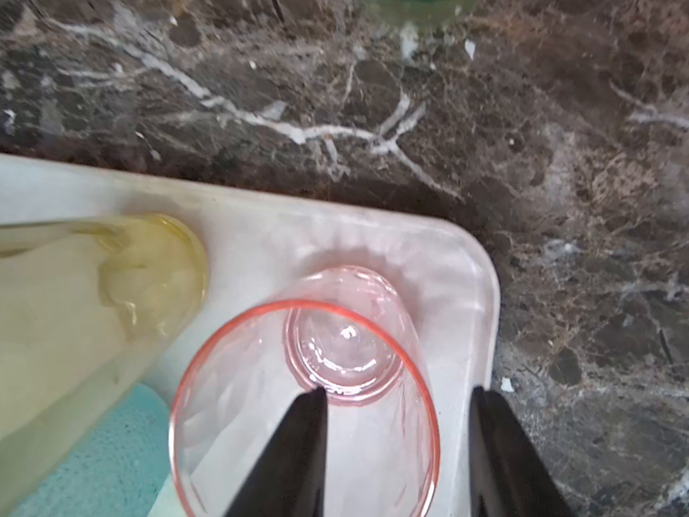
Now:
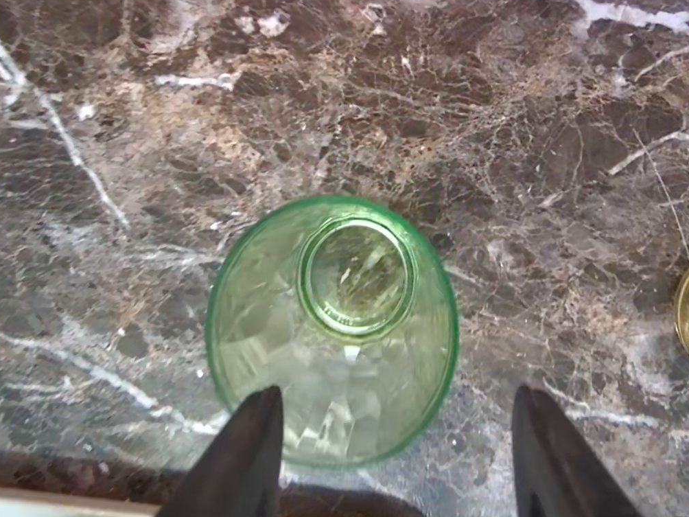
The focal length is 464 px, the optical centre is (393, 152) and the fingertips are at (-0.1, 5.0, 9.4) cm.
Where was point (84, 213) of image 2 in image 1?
out of view
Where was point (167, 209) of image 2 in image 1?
out of view
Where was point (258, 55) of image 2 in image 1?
out of view
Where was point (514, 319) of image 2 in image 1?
[582, 17]
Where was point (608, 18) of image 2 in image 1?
out of view
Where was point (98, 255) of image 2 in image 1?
out of view
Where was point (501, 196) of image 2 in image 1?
out of view
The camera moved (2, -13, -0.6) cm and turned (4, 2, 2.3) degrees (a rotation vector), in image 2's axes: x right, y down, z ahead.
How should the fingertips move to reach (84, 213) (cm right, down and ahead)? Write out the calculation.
Match in image 1: out of view, so can't triangulate
Depth by eye ≈ 24.6 cm
Right of the camera ≈ -16.4 cm
Down from the camera ≈ 3.0 cm
Offset = (right, down, depth) − fingertips = (-16.4, 3.0, 24.6) − (-0.1, 5.0, 9.4) = (-16.3, -2.0, 15.2) cm
If I closed now, would that point be between the fingertips? no
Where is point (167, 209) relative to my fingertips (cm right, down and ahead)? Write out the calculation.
Match in image 1: out of view, so can't triangulate
Depth by eye ≈ 24.6 cm
Right of the camera ≈ -12.0 cm
Down from the camera ≈ 2.8 cm
Offset = (right, down, depth) − fingertips = (-12.0, 2.8, 24.6) − (-0.1, 5.0, 9.4) = (-11.9, -2.2, 15.2) cm
If I closed now, would that point be between the fingertips? no
